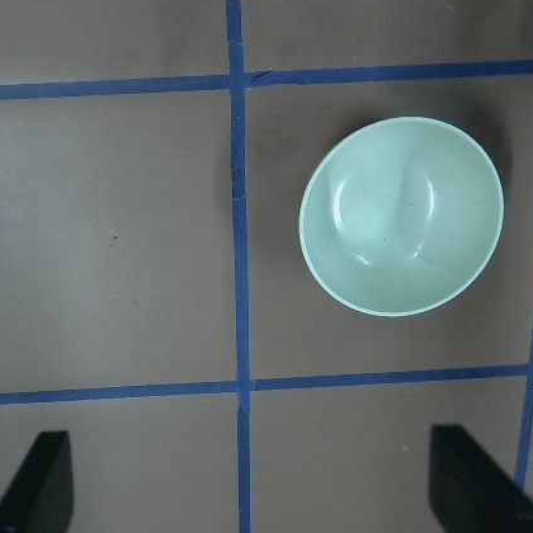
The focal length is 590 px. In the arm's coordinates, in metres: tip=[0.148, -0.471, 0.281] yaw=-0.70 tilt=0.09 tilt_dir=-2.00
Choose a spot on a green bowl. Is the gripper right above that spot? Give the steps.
Green bowl: pixel (401, 210)
Going straight down, the gripper lands at: (209, 229)
Offset right in the image ≈ 0.142 m
Offset up in the image ≈ 0.011 m
Image right, in the arm's axes = (cos(yaw), sin(yaw)) = (cos(-0.70), sin(-0.70)) = (0.765, -0.644)
Image up, in the arm's axes = (-sin(yaw), cos(yaw)) = (0.644, 0.765)
Move = offset right · image right + offset up · image up = 0.142 · (0.765, -0.644) + 0.011 · (0.644, 0.765) = (0.116, -0.083) m
New position = tip + move = (0.148, -0.471) + (0.116, -0.083) = (0.264, -0.554) m
Length of the move = √(0.116² + (-0.083)²) = 0.143 m
Lined up (within 0.02 m)? 0.143 ≥ 0.02, so no
